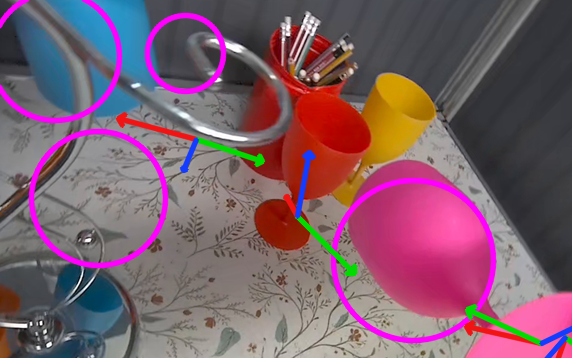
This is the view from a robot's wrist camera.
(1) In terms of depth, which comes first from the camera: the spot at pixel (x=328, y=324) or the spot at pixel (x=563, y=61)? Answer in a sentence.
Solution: The spot at pixel (x=328, y=324) is nearer.
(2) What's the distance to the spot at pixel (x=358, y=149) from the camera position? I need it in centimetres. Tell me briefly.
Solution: Estimated at 44.2 cm.
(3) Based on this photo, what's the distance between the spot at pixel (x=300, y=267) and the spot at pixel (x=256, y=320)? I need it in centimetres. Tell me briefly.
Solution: roughly 9.2 cm
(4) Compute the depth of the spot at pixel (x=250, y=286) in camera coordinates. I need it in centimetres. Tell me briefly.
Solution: Roughly 47.2 cm from the viewpoint.
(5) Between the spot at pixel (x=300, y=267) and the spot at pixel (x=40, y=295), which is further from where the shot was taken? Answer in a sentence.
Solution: The spot at pixel (x=300, y=267) is further away.
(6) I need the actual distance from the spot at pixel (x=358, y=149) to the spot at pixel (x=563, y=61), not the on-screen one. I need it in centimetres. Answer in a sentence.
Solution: That's roughly 52.5 cm.
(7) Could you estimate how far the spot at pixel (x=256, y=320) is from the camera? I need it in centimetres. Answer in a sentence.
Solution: I'd estimate 44.6 cm.
